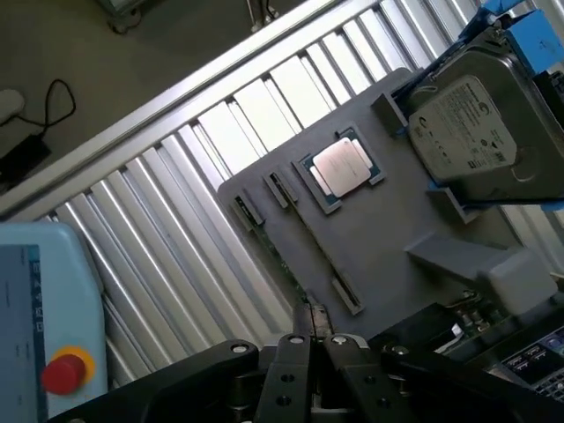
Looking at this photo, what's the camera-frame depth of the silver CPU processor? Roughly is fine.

21 cm

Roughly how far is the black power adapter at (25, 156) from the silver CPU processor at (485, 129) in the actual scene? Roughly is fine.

142 cm

